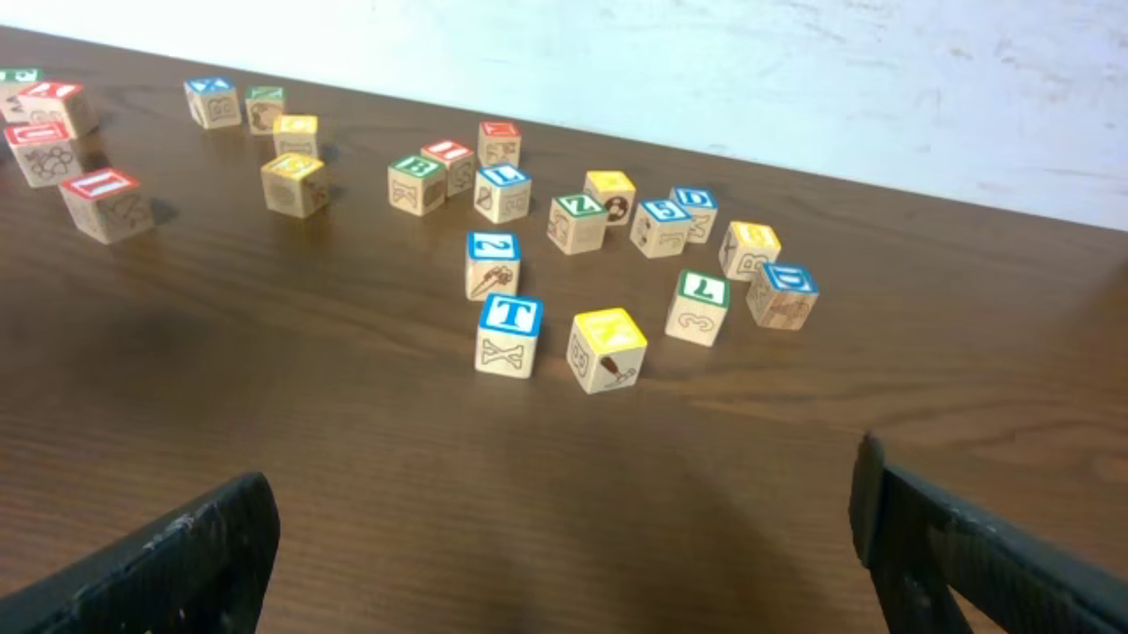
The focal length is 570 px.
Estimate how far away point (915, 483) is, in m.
0.081
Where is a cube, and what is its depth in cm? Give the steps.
Pixel: (103, 199)
Endpoints: (95, 171), (121, 239)
Apparent span = sqrt((121 - 95)^2 + (239 - 171)^2) = 73 px
Physical span: about 4.3 cm
Distance from the camera = focal length * physical span / apparent span = 570 * 4.3 / 73 = 33.6 cm
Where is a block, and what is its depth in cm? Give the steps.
Pixel: (605, 342)
Endpoints: (568, 357), (646, 341)
Apparent span = sqrt((646 - 568)^2 + (357 - 341)^2) = 80 px
Physical span: about 4.2 cm
Distance from the camera = focal length * physical span / apparent span = 570 * 4.2 / 80 = 29.9 cm
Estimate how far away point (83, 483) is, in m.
0.222
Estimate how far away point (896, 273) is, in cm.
43.6
